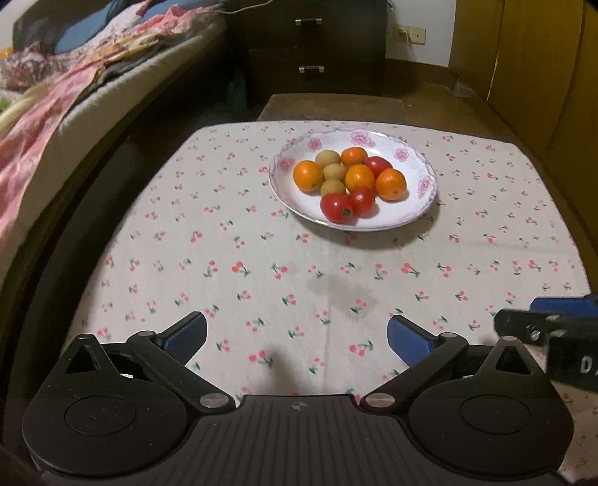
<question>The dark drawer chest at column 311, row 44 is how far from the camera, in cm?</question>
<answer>85.3 cm.</answer>
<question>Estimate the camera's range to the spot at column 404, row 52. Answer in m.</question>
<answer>1.149 m.</answer>
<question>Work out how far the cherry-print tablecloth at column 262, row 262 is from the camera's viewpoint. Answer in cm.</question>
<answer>27.1 cm.</answer>
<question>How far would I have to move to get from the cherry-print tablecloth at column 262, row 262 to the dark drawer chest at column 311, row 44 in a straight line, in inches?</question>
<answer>37.7 in.</answer>
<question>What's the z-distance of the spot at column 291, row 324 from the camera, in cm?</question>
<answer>23.1 cm.</answer>
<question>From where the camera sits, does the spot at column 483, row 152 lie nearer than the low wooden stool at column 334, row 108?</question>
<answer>Yes.</answer>
